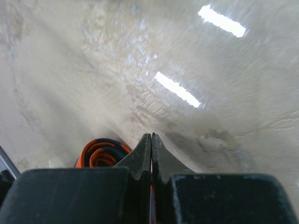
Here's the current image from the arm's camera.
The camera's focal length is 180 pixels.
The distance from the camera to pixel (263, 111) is 0.117 metres.
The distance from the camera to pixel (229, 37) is 0.118 metres.
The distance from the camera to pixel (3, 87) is 0.330 metres.
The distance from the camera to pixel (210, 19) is 0.121 metres.
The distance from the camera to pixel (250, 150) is 0.127 metres.
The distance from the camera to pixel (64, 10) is 0.194 metres.
